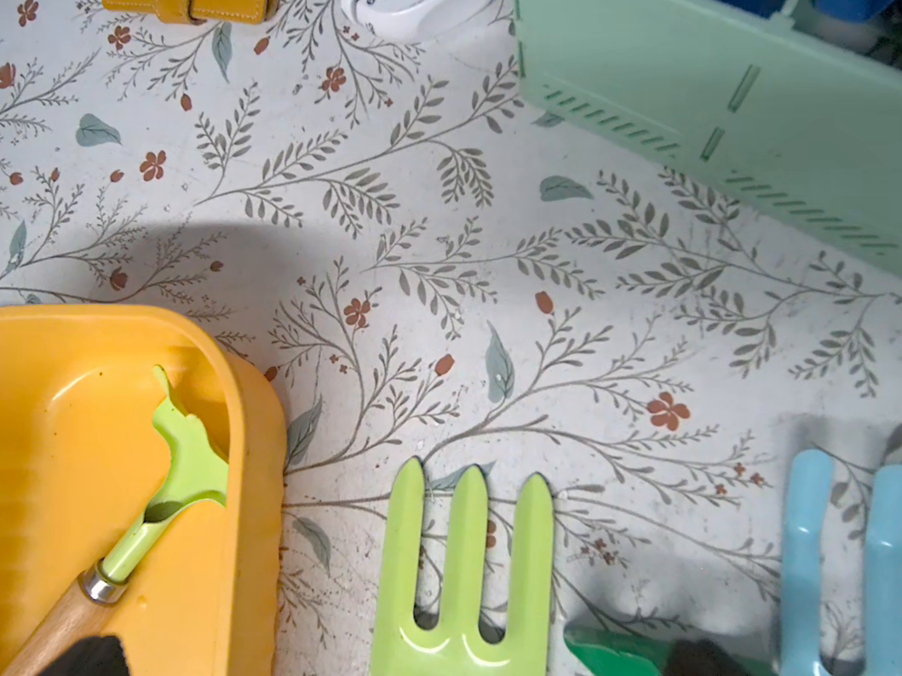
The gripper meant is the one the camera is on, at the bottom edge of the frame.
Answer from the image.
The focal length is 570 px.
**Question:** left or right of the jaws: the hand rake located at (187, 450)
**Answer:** left

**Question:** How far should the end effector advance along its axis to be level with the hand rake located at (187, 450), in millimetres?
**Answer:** 162

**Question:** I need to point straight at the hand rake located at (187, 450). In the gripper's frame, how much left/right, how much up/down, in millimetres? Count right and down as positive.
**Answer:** -105, 79

